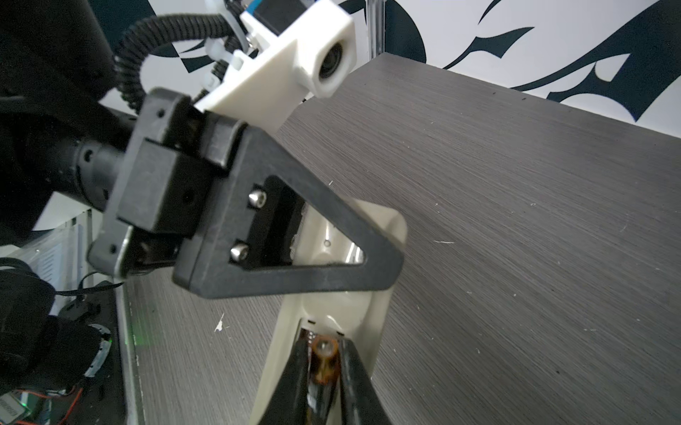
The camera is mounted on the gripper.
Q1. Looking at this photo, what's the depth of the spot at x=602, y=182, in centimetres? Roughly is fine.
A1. Roughly 30 centimetres

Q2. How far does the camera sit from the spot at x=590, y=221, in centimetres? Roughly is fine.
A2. Roughly 28 centimetres

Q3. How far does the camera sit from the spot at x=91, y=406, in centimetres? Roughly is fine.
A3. Roughly 26 centimetres

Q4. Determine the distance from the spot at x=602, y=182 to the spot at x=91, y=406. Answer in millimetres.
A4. Roughly 651 millimetres

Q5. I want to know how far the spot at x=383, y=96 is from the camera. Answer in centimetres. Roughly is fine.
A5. Roughly 51 centimetres

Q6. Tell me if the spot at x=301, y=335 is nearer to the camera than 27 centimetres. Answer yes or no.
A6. Yes

